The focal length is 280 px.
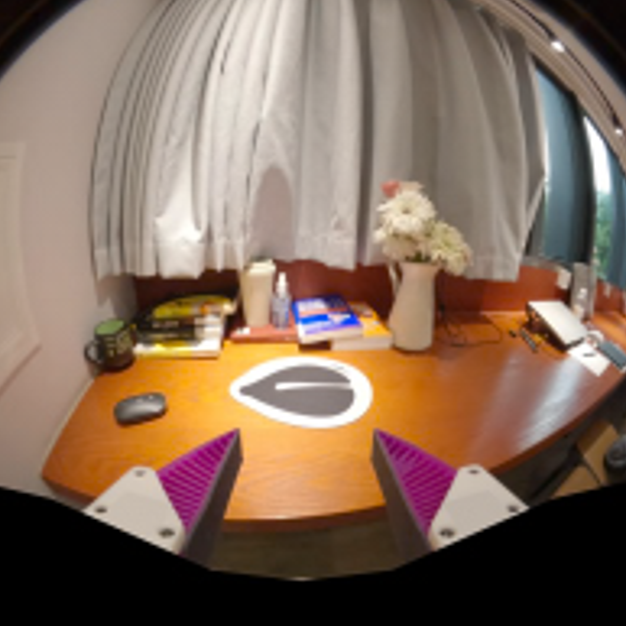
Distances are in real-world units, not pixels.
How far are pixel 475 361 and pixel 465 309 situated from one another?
0.365 m

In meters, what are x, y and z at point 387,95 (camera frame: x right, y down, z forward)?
(0.190, -0.541, 0.527)

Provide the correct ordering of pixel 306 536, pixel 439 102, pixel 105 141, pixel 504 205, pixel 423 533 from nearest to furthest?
pixel 423 533 < pixel 105 141 < pixel 439 102 < pixel 504 205 < pixel 306 536

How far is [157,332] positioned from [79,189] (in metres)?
0.397

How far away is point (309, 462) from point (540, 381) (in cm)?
61.5

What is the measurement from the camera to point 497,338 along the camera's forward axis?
74.3cm

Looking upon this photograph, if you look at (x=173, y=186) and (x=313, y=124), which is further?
(x=313, y=124)

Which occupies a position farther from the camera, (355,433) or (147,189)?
(147,189)

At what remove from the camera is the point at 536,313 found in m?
0.799

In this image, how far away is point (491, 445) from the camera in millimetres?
375

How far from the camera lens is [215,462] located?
4.41 inches

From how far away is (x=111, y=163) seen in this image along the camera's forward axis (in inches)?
18.46

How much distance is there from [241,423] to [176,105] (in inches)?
25.55

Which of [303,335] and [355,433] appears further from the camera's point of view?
[303,335]

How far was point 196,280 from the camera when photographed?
75.8 centimetres

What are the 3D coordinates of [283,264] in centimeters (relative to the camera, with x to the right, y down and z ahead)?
(-8.1, -13.7, 78.6)

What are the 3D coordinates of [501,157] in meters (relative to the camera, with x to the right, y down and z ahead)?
(0.602, -0.500, 0.639)

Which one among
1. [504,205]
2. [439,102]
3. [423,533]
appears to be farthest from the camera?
[504,205]

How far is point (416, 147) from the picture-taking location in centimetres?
66.7

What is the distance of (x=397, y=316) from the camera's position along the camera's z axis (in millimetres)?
675

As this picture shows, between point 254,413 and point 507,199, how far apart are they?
36.65 inches

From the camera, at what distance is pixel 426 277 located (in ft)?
2.033

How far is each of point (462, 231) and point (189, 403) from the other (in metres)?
0.797
